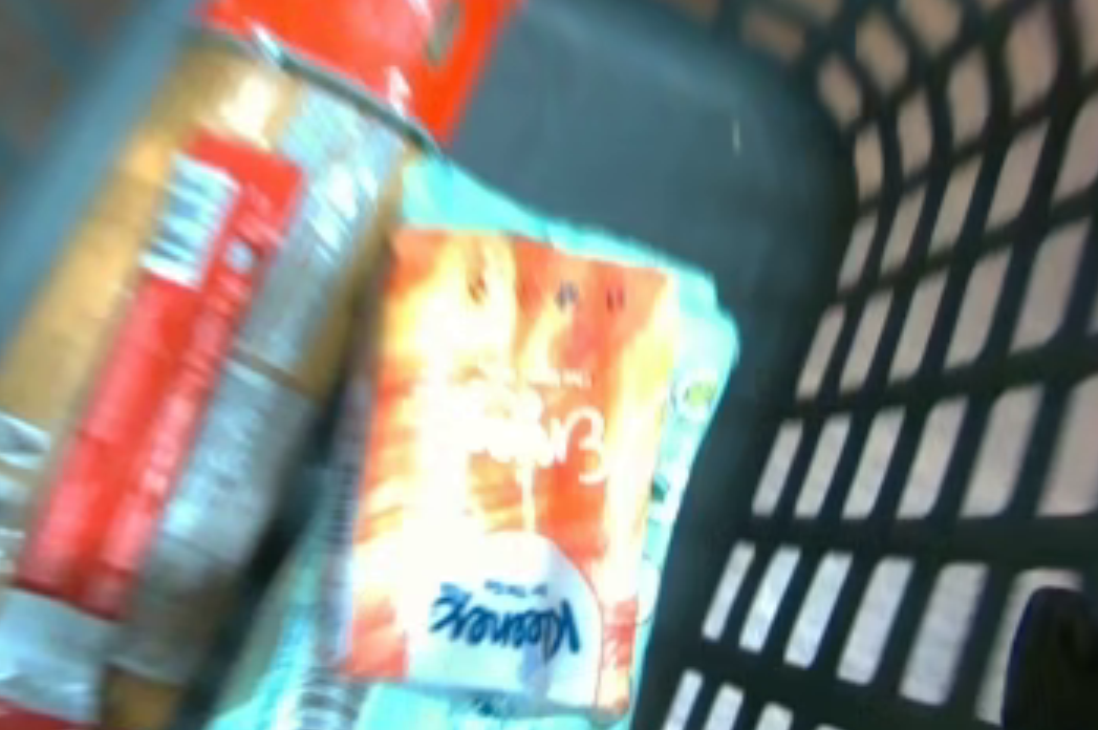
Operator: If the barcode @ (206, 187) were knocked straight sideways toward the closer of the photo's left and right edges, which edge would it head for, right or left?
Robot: Left.
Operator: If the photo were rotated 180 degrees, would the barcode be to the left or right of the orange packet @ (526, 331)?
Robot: Right.
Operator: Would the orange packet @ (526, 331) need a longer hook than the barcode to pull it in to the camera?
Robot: No.
